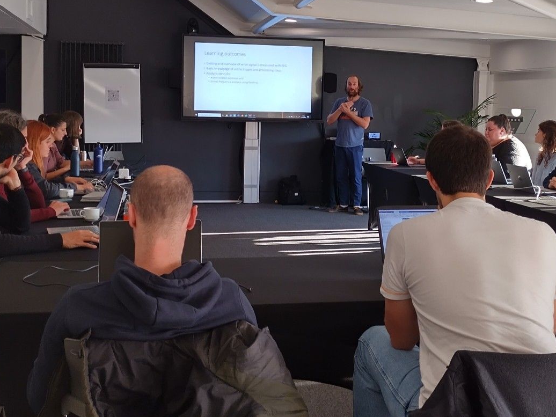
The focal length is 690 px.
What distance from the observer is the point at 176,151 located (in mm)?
9972

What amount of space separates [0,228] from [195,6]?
683cm

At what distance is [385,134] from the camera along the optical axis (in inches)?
423

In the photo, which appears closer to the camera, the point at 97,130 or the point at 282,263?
the point at 282,263

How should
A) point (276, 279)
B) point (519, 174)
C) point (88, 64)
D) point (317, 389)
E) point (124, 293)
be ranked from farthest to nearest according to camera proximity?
point (88, 64) > point (519, 174) > point (317, 389) > point (276, 279) > point (124, 293)

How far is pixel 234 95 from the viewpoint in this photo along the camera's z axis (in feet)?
31.3

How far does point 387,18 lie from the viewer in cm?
774

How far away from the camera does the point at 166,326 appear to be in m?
1.72

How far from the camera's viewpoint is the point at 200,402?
1701mm

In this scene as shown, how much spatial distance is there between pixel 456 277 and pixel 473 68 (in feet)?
32.4

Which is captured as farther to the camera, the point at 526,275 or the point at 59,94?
the point at 59,94

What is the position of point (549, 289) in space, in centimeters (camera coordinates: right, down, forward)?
(73, 21, 187)

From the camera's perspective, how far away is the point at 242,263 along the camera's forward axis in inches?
114

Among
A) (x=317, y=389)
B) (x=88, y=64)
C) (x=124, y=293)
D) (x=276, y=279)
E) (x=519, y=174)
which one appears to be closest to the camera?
(x=124, y=293)

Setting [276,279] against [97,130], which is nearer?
[276,279]

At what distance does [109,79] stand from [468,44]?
18.1 feet

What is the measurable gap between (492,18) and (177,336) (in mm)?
7475

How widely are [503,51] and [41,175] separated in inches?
311

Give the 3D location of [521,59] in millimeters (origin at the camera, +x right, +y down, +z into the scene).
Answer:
(3588, -2184, 9952)

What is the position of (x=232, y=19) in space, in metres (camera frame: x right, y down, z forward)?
(-0.64, -2.65, 9.54)

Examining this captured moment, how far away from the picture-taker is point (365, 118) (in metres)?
8.93

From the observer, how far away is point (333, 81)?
10001 mm

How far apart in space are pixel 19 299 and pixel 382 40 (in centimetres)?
889
